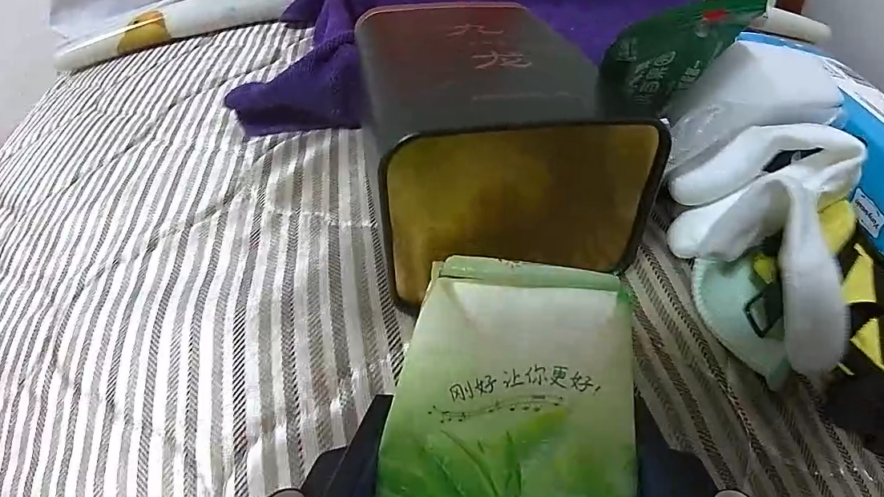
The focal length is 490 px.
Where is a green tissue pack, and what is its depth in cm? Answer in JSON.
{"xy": [509, 436], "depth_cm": 9.7}
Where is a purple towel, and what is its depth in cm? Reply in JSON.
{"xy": [585, 2], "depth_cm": 38.1}
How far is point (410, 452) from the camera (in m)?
0.095
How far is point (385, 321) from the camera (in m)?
0.147
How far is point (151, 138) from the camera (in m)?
0.214
